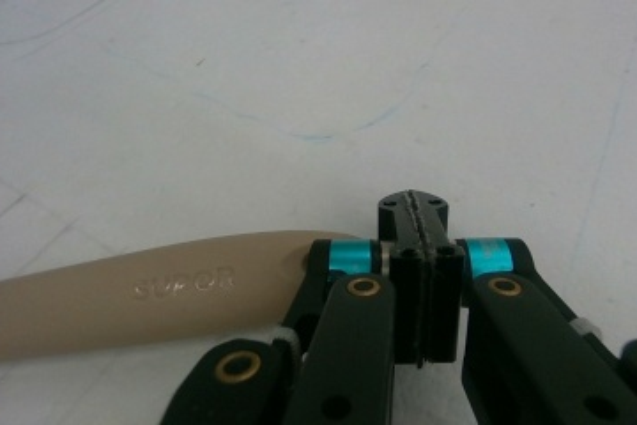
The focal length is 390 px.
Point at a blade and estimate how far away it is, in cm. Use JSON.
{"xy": [211, 285], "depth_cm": 9.4}
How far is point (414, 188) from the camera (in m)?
0.12
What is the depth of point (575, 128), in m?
0.14
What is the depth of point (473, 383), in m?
0.07
